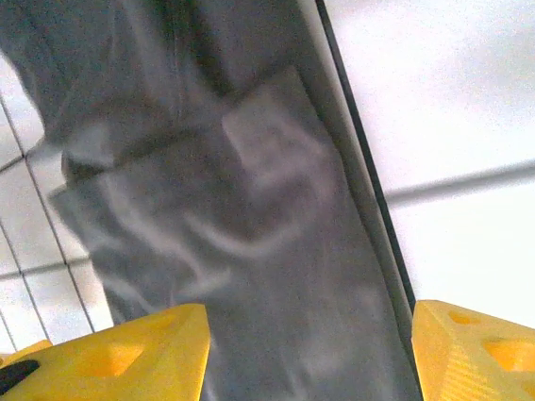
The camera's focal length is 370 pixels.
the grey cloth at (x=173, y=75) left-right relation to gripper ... Left
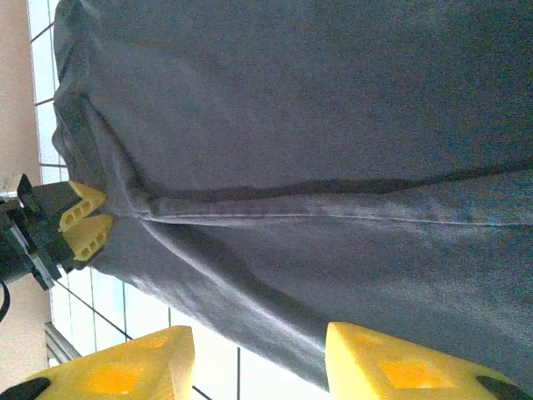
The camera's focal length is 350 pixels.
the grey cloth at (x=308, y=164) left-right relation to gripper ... Right
